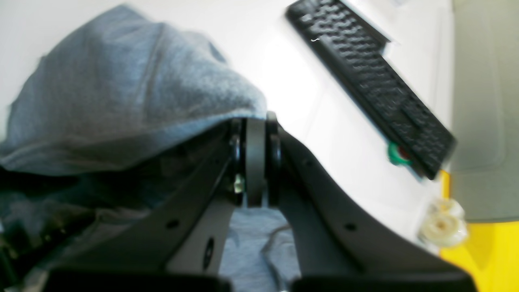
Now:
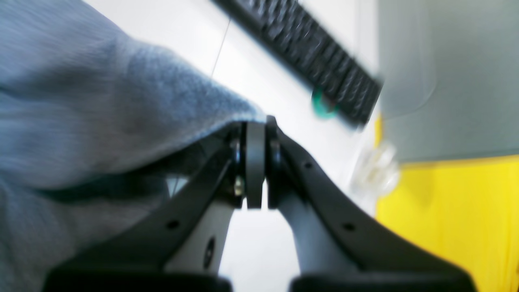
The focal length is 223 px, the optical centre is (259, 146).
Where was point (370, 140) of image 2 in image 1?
[439, 192]
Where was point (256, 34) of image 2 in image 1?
[351, 88]
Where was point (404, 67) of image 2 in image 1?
[481, 130]
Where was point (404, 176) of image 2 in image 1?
[470, 235]
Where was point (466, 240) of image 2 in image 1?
out of view
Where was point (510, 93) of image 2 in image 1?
out of view
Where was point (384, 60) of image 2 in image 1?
[459, 121]
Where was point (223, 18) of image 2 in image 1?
[326, 70]
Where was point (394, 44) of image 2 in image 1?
[471, 108]
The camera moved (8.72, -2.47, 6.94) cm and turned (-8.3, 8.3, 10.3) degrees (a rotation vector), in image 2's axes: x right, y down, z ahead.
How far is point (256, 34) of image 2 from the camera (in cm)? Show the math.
Match in image 1: (351, 88)
Lens distortion: small
With the camera's turn undone = (351, 88) rotated by (8.3, -8.3, -10.3) degrees = (304, 42)
Parallax in x = 304 - 256 = 48 px
Pixels from centre = 304 - 259 = 45 px
Depth = (focal length · move right - pixels from centre · move ahead) / parallax = (223 · 8.72 - 45 · 6.94) / 48 = (1944.56 - 312.3) / 48 = 1632.26 / 48 = 34.0 cm
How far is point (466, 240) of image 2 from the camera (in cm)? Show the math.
Match in image 1: out of view, so can't triangulate
Depth ≈ 54.5 cm
